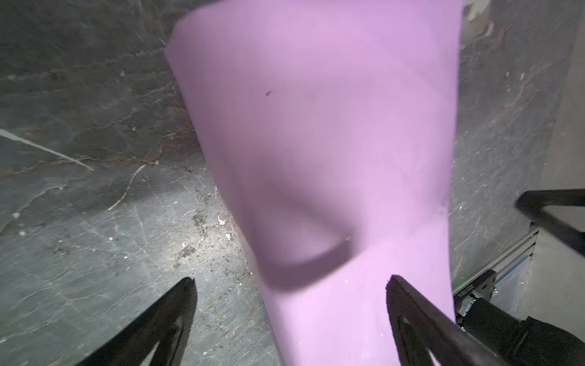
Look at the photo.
Query: What is the depth value of pixel <521, 93>? Round it.
Result: Approx. 13 inches.
Query: Could you estimate how far pixel <182, 265> is from the camera? Round it.
Result: Approx. 6 inches.
Query: Farther one, pixel <218, 346> or pixel <516, 192>?
Result: Pixel <516, 192>.
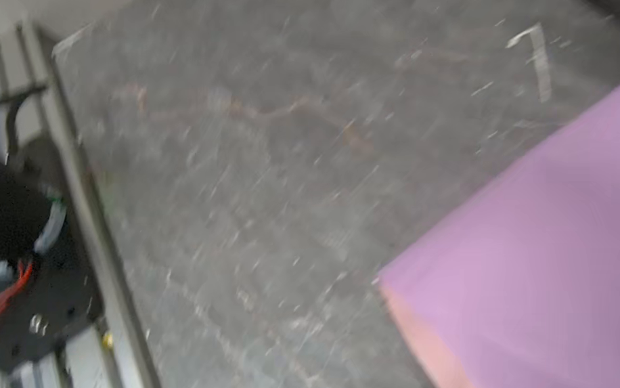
Query: What is the depth value of pixel <304, 85>? Round it.
Result: Approx. 15 inches.
Query: Could you estimate how far pixel <519, 30> is from the camera? Round it.
Result: Approx. 13 inches.
Query: Farther one, pixel <320, 386> or pixel <146, 139>?
Result: Pixel <146, 139>.
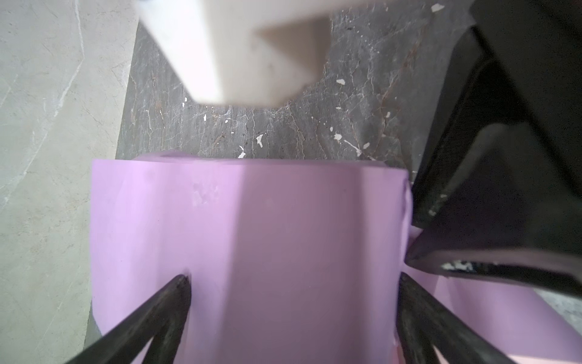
Query: What is the depth value of pixel <316, 107>? Round it.
Result: Approx. 6 inches.
Query: Could you estimate how far pixel <388, 38> is from the camera? Round it.
Result: Approx. 5 inches.
Query: Farther one, pixel <274, 124> or pixel <146, 272>?
Result: Pixel <274, 124>.
